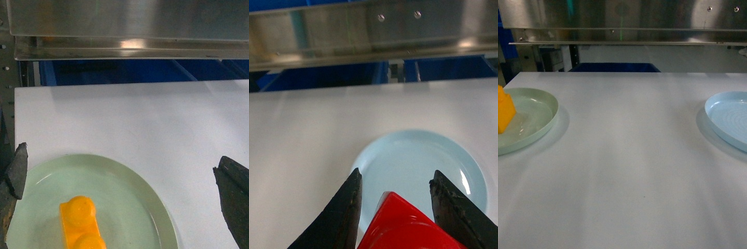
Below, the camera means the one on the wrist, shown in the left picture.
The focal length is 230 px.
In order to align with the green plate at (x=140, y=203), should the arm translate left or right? right
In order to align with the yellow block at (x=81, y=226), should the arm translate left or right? left
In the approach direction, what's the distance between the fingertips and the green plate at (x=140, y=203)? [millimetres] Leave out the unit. 101
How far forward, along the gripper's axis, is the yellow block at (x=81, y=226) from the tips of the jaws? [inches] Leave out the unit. 1.8
